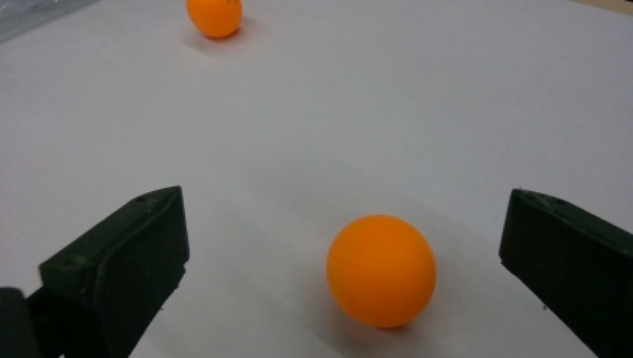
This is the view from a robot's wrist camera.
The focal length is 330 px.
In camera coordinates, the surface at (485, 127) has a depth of 0.189 metres.
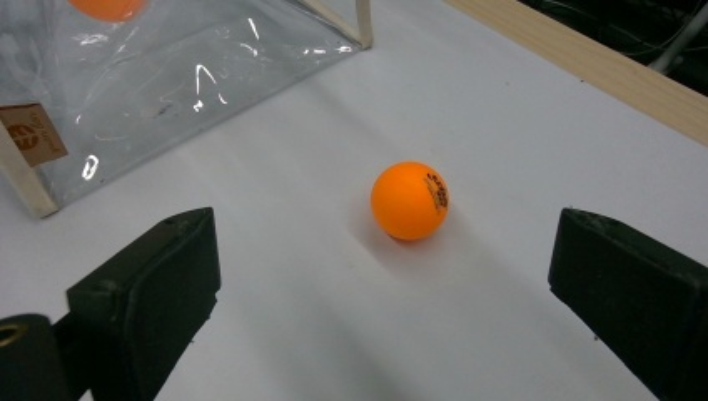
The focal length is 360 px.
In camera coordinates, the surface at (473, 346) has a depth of 0.167 metres.
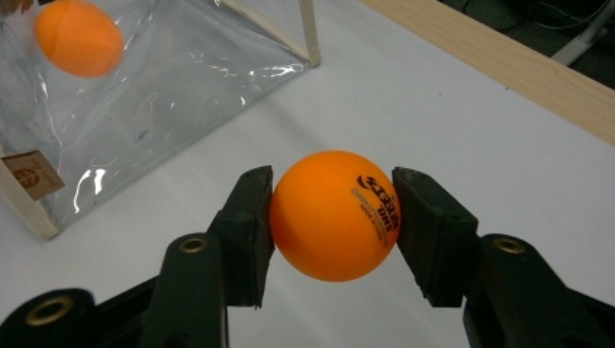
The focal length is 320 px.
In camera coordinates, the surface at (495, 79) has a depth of 0.306 metres.
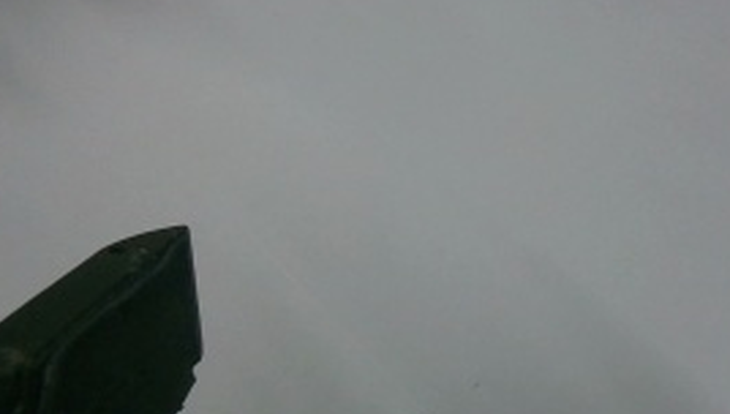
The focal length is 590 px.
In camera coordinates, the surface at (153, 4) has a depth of 0.290 metres.
